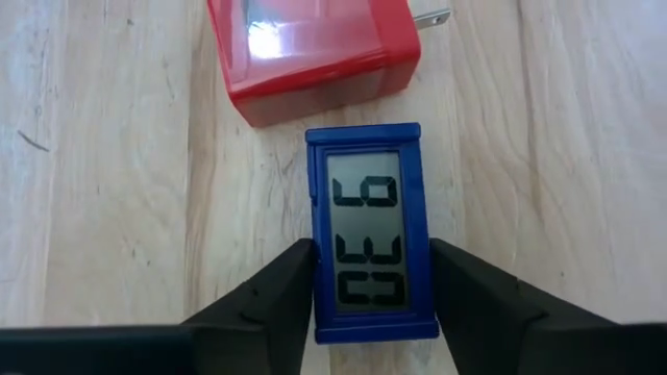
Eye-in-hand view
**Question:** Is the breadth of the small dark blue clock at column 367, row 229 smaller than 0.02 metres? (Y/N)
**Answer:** N

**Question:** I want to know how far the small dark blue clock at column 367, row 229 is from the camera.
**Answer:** Approximately 0.097 metres.

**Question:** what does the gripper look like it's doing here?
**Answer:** It looks to be picking up or setting down a small blue digital clock on a wooden surface.

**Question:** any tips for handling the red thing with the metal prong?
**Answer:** Grip it by the sides of its red body and keep the fingers off the metal prong so it doesn't get bent.

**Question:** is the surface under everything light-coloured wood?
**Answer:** Yes, it's a pale surface with visible wood grain.

